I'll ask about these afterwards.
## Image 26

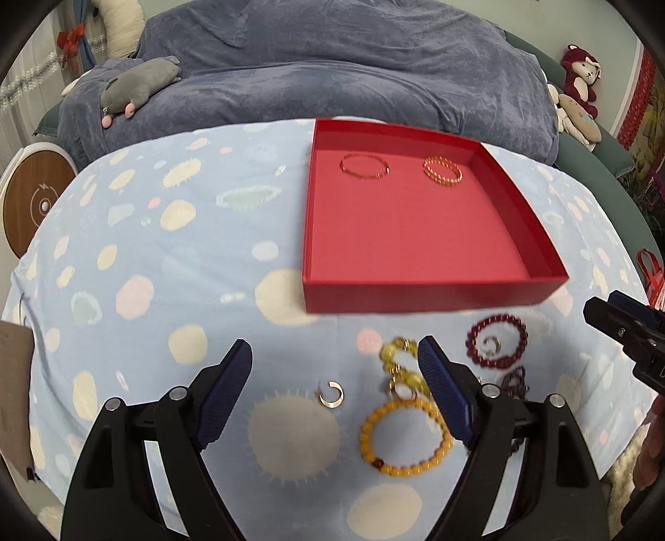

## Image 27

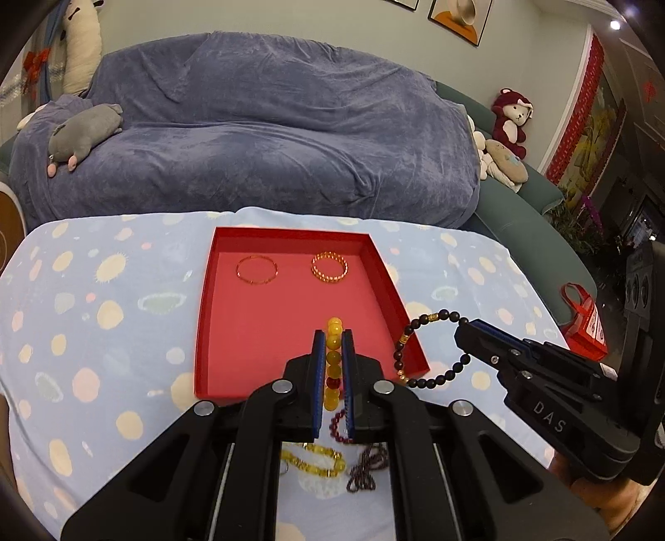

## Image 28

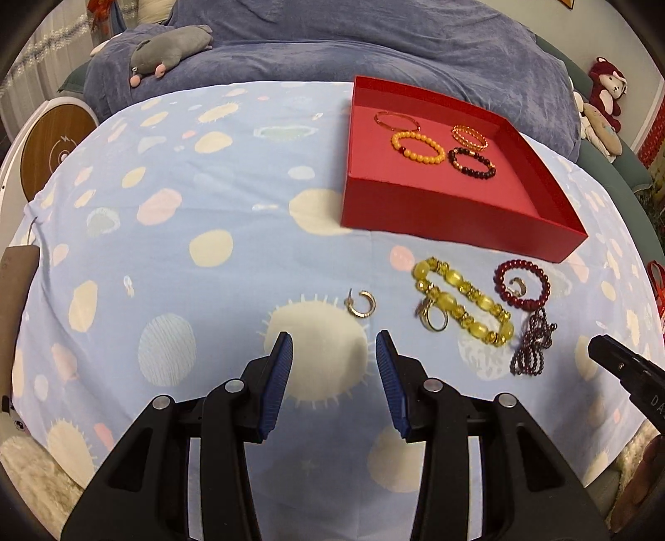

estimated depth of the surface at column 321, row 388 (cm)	13.1
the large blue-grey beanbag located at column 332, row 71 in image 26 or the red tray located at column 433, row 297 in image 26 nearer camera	red tray
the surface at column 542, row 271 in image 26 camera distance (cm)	20.1
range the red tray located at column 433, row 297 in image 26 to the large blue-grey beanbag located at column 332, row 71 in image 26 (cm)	93.5
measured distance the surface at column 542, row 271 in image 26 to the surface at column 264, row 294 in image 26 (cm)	27.3
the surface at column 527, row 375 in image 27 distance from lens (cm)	9.1
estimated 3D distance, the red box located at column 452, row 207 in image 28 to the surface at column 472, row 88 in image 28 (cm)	92.5
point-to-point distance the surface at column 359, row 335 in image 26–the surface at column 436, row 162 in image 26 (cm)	27.8
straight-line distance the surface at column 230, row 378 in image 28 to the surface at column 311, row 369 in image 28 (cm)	4.7
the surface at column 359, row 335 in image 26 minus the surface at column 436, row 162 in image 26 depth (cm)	-14.1
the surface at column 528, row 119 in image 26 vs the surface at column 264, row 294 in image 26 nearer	surface at column 264, row 294 in image 26
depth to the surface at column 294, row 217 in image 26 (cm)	24.8
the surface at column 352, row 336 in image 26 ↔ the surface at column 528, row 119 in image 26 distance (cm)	125.7
